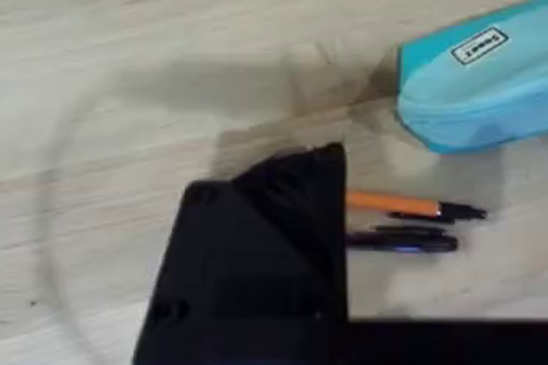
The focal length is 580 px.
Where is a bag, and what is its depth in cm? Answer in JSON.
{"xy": [539, 66], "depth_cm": 31.8}
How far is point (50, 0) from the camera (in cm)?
35.6
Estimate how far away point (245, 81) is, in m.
0.37
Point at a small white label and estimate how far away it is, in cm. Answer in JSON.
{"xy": [489, 39], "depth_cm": 35.5}
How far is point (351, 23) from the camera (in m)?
0.39
